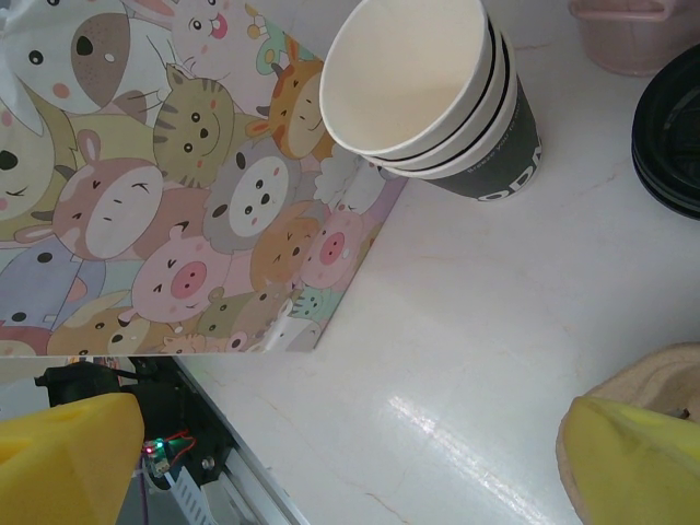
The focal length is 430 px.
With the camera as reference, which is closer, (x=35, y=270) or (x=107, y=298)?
(x=35, y=270)

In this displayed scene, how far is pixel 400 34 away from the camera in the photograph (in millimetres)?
221

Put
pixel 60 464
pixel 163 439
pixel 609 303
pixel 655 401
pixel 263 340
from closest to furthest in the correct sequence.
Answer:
pixel 60 464 → pixel 655 401 → pixel 609 303 → pixel 263 340 → pixel 163 439

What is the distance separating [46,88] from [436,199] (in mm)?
253

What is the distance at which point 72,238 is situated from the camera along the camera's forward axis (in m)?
0.186

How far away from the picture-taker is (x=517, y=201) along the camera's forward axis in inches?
11.61

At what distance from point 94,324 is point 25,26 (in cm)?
13.5

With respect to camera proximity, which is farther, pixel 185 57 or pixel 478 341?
pixel 478 341

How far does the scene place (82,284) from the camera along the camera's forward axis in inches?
7.92

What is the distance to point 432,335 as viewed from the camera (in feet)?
1.051

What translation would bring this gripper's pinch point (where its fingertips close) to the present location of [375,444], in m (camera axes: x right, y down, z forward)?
(0.020, 0.110, 0.243)

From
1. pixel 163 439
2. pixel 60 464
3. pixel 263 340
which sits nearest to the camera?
pixel 60 464

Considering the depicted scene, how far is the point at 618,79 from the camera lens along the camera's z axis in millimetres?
267

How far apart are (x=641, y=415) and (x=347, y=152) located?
238 mm

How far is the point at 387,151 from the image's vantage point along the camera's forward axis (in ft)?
0.645

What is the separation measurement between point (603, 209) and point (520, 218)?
50 millimetres

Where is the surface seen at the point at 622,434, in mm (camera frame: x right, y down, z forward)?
(49, 31, 76)

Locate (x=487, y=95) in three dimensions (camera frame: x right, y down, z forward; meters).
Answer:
(0.060, -0.072, 0.185)

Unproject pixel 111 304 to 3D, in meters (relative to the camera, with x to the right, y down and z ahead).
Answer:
(-0.121, 0.022, 0.218)

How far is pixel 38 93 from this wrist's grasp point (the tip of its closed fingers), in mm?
158

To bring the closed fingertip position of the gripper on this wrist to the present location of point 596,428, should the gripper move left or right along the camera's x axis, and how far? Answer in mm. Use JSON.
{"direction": "right", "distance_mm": 47}

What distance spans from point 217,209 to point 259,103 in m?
0.060

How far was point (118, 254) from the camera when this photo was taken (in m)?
0.205

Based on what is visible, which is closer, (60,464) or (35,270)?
(60,464)

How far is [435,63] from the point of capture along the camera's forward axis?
23.1 centimetres

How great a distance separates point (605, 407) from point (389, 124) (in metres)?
0.201

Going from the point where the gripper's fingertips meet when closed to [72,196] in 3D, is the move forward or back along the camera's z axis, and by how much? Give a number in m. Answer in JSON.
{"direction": "forward", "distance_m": 0.082}
